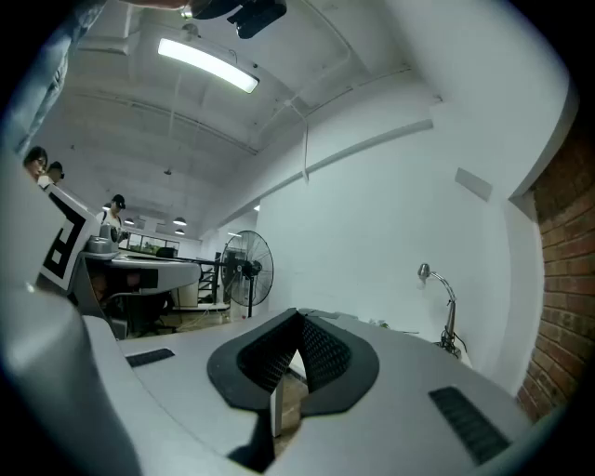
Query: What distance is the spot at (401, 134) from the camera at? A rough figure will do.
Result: 0.8 m.
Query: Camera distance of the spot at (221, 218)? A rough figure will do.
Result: 3.4 m.
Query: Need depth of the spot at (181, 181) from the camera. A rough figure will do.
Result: 3.4 m.
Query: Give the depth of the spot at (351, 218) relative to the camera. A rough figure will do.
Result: 1.0 m.
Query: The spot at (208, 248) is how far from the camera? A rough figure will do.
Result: 4.4 m.
